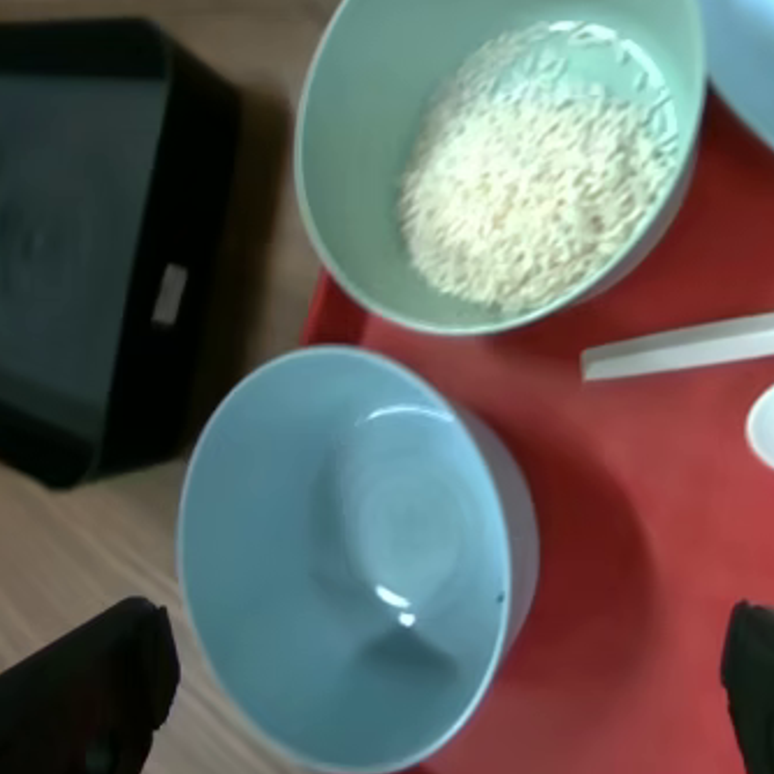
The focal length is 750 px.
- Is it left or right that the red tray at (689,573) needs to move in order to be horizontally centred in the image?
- left
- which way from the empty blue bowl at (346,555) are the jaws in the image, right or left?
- right
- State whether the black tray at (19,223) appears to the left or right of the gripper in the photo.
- left
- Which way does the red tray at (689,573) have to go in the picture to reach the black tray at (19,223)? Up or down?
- up
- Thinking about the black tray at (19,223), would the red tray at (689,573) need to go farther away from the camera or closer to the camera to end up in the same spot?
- farther
